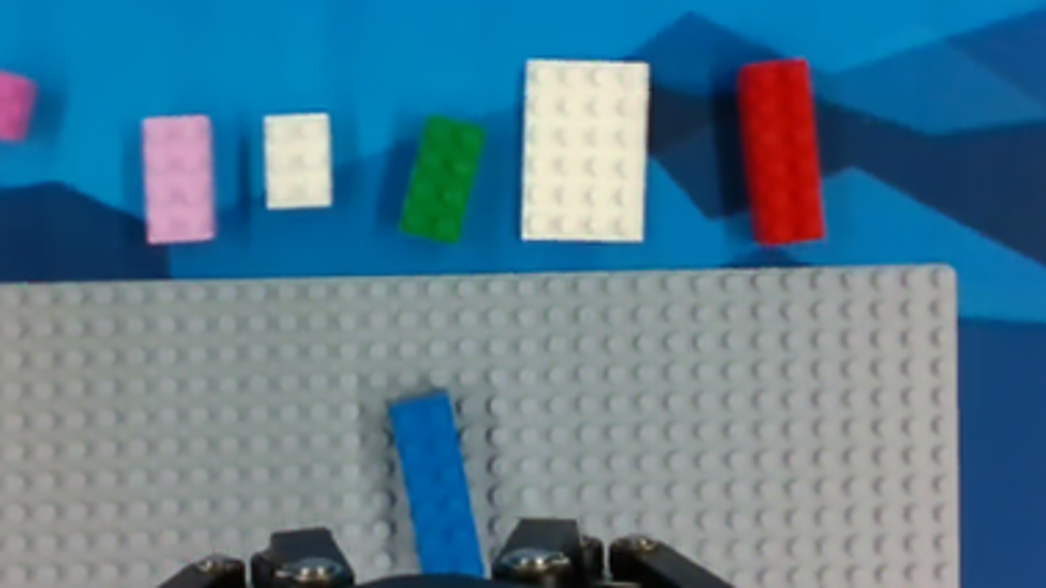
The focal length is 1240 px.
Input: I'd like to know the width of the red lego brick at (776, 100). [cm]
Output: Just about 1.8 centimetres.
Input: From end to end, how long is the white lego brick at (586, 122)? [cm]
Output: Roughly 4.8 centimetres at its longest.
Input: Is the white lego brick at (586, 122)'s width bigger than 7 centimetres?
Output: No.
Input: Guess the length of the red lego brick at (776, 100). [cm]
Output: 4.7 centimetres or so.
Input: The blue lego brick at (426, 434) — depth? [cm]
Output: Its depth is about 32.9 centimetres.
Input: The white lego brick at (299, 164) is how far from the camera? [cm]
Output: Looks like 32.7 centimetres.
